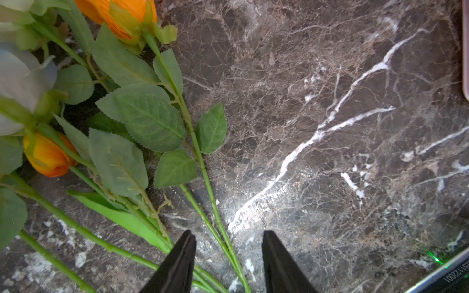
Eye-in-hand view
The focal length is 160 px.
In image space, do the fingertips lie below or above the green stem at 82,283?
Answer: Above
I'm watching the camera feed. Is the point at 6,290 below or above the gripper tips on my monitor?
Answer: Below
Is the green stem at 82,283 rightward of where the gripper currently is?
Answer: No
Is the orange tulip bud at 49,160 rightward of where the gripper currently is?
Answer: No
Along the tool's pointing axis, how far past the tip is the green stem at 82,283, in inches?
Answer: About 1.3 inches
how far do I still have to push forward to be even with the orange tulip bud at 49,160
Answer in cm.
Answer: About 5.8 centimeters
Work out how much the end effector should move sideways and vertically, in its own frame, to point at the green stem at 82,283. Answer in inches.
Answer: Left by 6.2 inches; down by 4.5 inches
